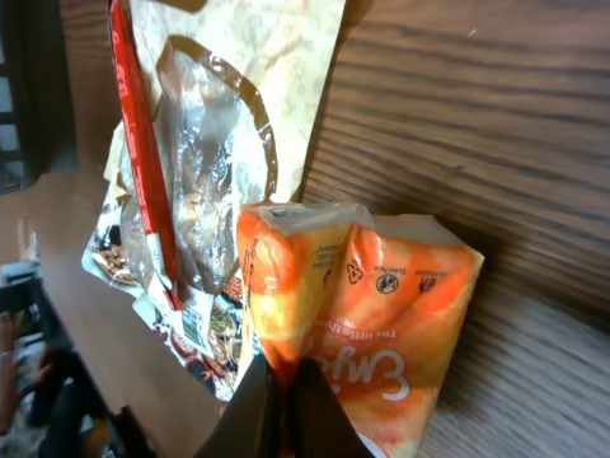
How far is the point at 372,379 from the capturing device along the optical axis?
98 mm

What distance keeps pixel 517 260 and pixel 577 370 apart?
2.8 cm

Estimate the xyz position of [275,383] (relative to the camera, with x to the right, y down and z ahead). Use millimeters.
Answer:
(-6, 30, 80)

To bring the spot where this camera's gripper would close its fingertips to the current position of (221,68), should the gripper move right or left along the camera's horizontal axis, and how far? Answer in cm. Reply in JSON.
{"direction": "left", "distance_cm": 2.3}

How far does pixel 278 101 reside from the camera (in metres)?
0.133

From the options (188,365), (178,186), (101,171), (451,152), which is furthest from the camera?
(101,171)

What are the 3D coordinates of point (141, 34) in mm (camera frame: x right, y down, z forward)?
(-67, -80, 166)

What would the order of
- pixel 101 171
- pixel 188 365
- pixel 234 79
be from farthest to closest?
pixel 101 171
pixel 188 365
pixel 234 79

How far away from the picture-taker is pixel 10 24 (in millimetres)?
311

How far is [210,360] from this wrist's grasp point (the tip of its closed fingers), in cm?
11.9

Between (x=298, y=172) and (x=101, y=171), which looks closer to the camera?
(x=298, y=172)

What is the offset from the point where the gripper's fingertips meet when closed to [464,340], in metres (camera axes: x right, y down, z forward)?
(0.047, -0.004, 0.020)

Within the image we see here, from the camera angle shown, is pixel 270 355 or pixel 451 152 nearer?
pixel 270 355

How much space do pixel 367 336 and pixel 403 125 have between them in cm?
5.9

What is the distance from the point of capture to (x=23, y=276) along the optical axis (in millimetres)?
3674

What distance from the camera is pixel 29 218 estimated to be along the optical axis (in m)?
0.664

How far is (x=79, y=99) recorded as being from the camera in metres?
0.338

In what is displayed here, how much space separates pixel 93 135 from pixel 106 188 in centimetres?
4.4

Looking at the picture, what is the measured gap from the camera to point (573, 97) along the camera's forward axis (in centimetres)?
8.6

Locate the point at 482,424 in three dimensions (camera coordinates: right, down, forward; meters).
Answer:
(0.049, 0.054, 0.116)

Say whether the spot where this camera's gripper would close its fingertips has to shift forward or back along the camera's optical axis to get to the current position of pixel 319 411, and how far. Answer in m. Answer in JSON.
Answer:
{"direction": "back", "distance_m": 0.028}

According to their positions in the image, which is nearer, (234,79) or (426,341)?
(426,341)

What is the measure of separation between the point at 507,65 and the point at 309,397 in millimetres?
83

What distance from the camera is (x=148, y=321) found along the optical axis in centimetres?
22.5

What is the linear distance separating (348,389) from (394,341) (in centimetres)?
1.6

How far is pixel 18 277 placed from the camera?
365.0cm
